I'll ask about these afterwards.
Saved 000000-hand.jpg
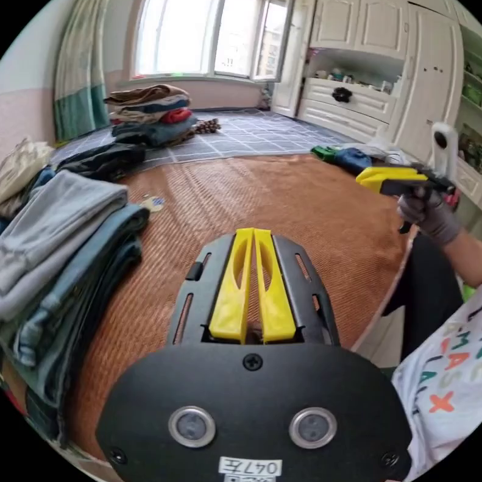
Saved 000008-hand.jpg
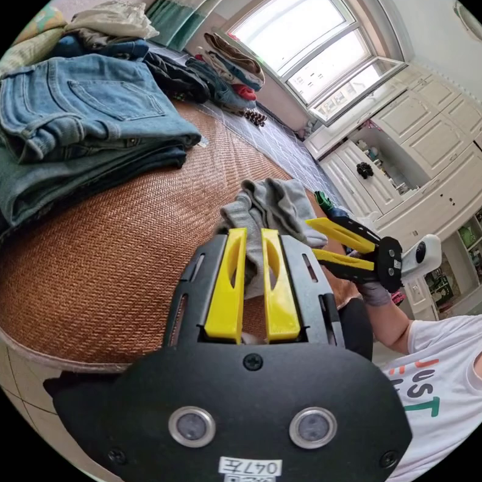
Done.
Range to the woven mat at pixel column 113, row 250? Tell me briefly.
Around 20cm.
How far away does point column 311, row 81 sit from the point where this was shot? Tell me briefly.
Roughly 221cm from the viewpoint.
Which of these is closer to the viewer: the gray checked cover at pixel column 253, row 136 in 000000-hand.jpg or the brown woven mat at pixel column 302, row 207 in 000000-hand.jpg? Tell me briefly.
Going with the brown woven mat.
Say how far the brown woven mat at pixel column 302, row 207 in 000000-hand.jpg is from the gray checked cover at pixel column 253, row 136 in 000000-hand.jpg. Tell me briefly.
Around 106cm, point to point.
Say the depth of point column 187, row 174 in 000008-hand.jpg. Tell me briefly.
Close to 38cm.
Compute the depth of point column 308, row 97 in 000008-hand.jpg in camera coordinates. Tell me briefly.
255cm.
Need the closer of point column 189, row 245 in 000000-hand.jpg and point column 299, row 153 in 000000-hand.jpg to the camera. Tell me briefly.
Point column 189, row 245 in 000000-hand.jpg, I think.
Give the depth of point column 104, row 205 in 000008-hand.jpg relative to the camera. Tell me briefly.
Roughly 21cm from the viewpoint.
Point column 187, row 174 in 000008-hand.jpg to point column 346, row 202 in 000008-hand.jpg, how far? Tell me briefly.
The distance is about 245cm.
